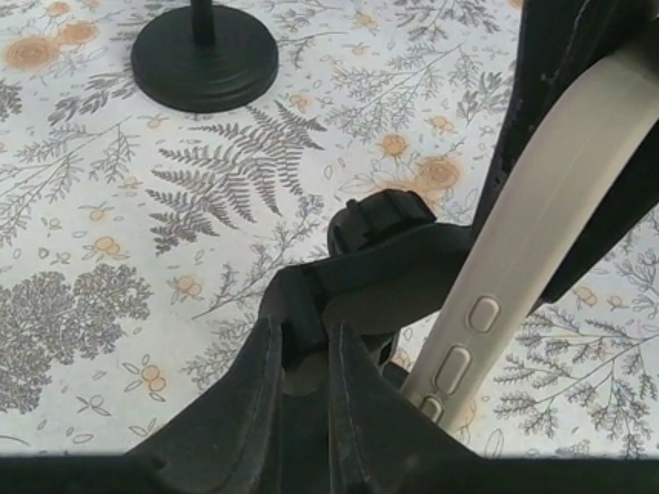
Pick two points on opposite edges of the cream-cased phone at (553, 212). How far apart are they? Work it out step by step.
Actual span ≈ 1.2 cm
Opposite edges: (507, 182), (580, 231)
Apparent span = √((580 − 507)² + (231 − 182)²) = 88 px
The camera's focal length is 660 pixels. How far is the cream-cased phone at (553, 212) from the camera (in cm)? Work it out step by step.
Distance from the camera = focal length × actual span ÷ apparent span = 660 × 1.2 ÷ 88 = 9.0 cm
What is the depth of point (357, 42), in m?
0.543
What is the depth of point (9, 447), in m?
0.337
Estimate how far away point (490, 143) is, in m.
0.485
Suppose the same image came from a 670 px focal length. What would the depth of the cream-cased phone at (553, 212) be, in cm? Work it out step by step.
Distance from the camera = focal length × actual span ÷ apparent span = 670 × 1.2 ÷ 88 = 9.1 cm
